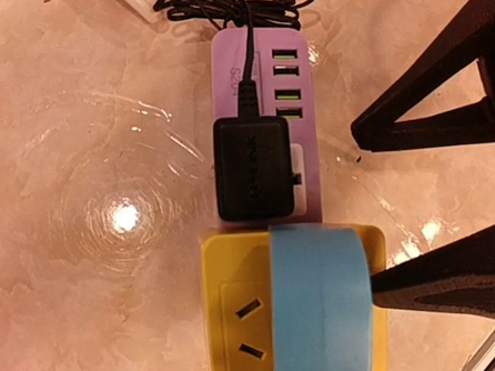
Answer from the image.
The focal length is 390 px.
Prompt: Relative to the purple power strip at 283,69, how far left/right, up/down and forward/back is the black adapter at 251,147, using the camera's directions?
Response: Left 0.011m; down 0.043m; back 0.044m

Prompt: Estimate the width of the black adapter at 251,147: is it below 0.01m? Reply YES or NO.
Response: NO

